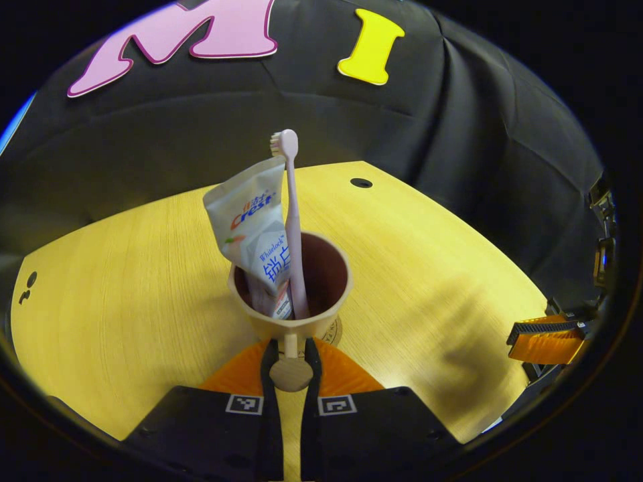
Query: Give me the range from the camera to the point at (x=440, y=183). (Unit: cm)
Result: 63.1 centimetres, roughly.
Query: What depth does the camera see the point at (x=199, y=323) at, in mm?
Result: Close to 188 millimetres.
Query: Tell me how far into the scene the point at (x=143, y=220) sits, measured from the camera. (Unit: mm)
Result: It's about 290 millimetres away.
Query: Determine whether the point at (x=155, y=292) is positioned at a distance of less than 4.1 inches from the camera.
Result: no
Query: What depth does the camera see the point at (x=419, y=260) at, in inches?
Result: Around 11.9 inches.
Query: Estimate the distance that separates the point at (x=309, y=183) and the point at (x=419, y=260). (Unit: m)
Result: Approximately 0.274 metres.
